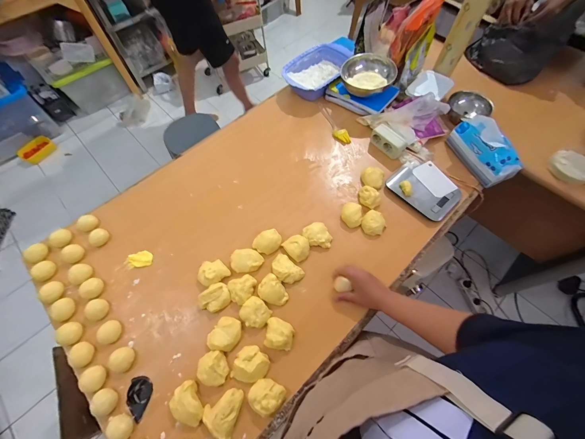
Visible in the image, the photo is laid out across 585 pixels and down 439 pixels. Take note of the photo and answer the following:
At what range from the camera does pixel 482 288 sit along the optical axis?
1.320 m

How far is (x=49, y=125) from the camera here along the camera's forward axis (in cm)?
182.0

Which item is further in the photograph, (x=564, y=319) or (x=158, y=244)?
(x=564, y=319)

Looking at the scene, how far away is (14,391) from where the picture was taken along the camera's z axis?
1.152 m

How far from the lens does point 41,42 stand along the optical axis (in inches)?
66.68

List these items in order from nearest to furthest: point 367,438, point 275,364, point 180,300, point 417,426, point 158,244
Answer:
point 417,426, point 367,438, point 275,364, point 180,300, point 158,244

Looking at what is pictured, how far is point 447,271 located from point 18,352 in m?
2.132

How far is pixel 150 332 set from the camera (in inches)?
22.88

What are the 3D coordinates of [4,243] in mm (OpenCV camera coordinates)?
(-1685, 139, 1499)

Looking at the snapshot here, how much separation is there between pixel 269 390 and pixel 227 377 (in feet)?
0.313

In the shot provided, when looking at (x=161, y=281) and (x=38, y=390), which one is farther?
(x=38, y=390)

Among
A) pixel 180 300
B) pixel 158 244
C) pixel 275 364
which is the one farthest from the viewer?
pixel 158 244

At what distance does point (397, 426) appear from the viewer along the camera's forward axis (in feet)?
0.679

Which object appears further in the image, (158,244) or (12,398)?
(12,398)

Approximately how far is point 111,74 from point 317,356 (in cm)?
242.9

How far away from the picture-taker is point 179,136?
1257 millimetres

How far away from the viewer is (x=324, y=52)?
39.14 inches

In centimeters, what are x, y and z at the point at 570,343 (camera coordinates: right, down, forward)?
(126.6, 56.6, 116.5)

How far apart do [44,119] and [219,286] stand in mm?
2151

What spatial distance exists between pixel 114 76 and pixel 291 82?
183.2 cm

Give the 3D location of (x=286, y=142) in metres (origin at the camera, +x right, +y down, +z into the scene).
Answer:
(-0.019, -0.248, 0.823)

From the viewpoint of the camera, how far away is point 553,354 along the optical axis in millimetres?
1196

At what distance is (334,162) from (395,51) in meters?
0.447
